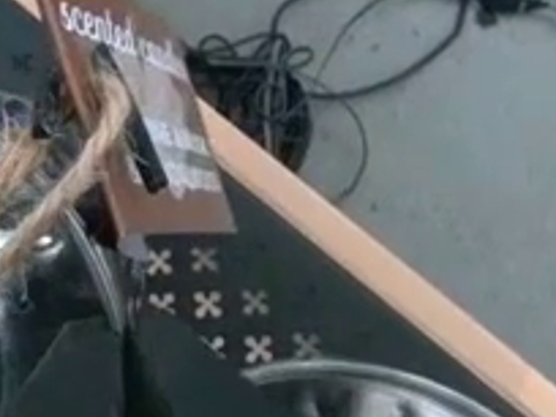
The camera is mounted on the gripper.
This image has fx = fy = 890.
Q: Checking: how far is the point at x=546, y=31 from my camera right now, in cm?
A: approximately 130.5 cm
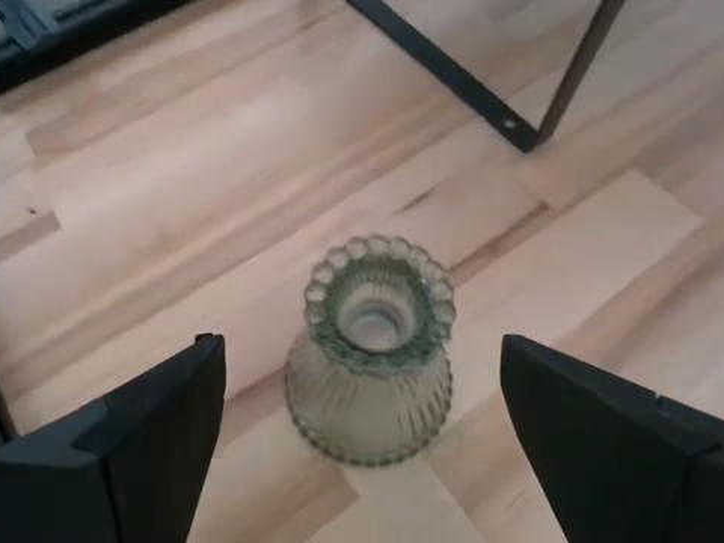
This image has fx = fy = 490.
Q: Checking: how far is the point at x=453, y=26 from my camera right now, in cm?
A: approximately 29.3 cm
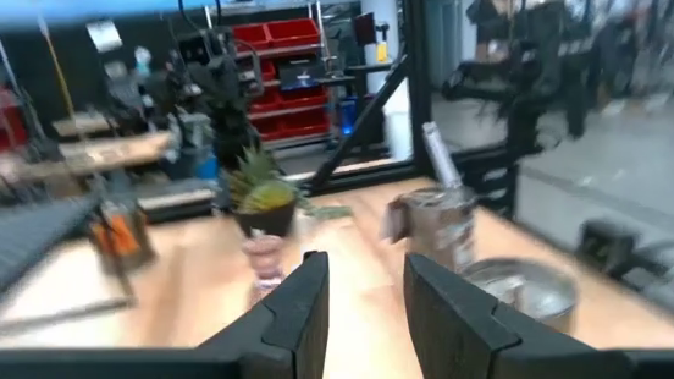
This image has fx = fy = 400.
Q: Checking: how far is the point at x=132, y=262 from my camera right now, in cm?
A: approximately 56.4 cm
